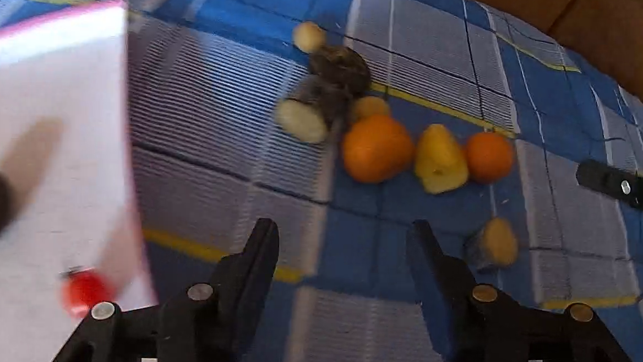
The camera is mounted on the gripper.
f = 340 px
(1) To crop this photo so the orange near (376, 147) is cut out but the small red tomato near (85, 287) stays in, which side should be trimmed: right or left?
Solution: right
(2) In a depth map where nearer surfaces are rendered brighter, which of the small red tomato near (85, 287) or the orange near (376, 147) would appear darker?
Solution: the orange
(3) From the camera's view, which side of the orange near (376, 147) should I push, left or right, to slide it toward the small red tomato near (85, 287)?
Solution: right
